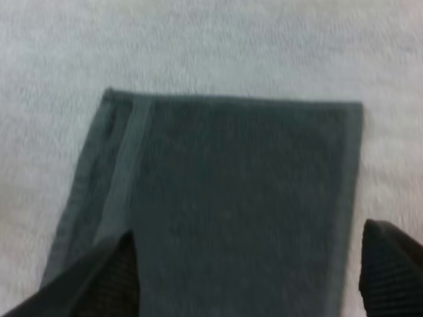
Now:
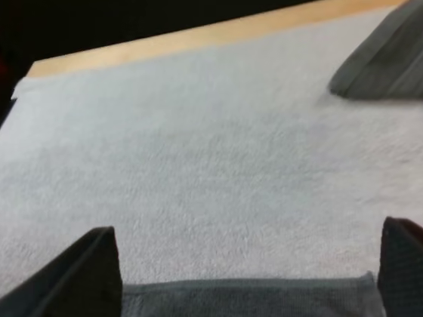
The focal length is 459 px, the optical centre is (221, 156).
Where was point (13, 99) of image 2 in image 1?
out of view
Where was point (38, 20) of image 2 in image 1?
out of view
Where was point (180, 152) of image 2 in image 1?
[184, 10]
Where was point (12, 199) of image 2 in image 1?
[3, 39]
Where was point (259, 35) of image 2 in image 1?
out of view
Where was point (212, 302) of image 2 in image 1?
[212, 160]
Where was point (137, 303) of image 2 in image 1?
[141, 154]
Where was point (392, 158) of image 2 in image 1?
[397, 44]
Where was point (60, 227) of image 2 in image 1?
[59, 74]
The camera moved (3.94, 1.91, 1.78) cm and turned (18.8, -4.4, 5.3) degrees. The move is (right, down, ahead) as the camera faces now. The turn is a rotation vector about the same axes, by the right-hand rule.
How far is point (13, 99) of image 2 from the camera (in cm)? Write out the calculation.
Match in image 1: out of view, so can't triangulate
Depth: about 77.9 cm
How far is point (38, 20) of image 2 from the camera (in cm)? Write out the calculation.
Match in image 1: out of view, so can't triangulate
Depth: about 100.2 cm
